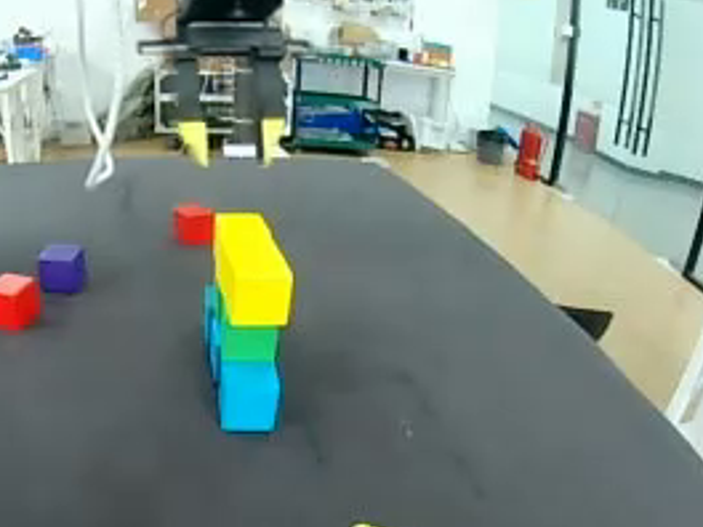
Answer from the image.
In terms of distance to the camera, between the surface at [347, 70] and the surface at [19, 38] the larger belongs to the surface at [347, 70].
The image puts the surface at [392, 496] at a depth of 28 cm.
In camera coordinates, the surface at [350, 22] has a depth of 455 cm.
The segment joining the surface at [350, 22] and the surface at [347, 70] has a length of 47 cm.
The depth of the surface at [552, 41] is 447 cm.
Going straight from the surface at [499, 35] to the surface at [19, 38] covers 416 cm.
